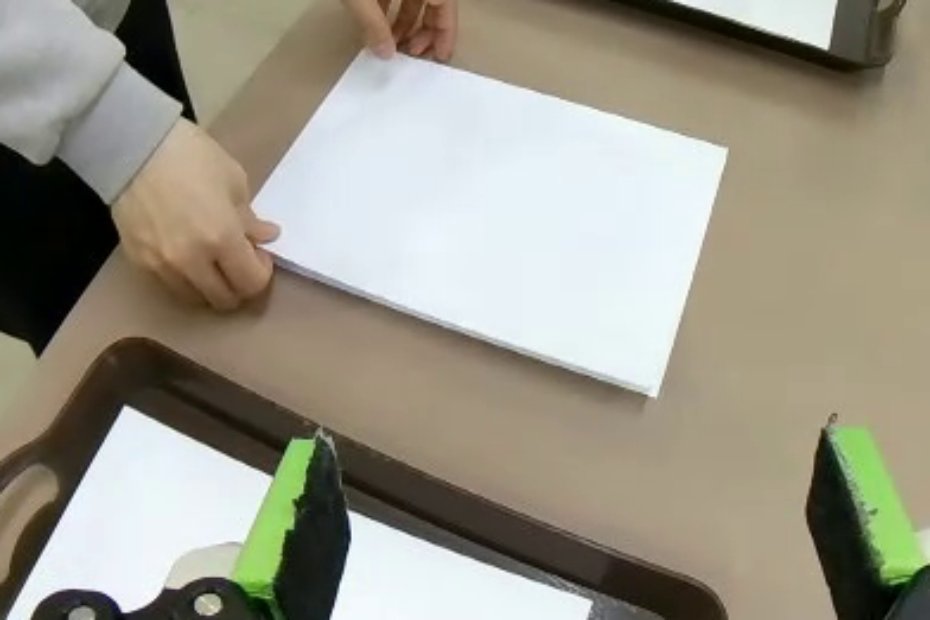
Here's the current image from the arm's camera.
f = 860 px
Q1. What's the real length of the paper at (530, 222), longest dimension? Reply in plain English.
A1. The estimate for the length of the paper at (530, 222) is 0.294 m.

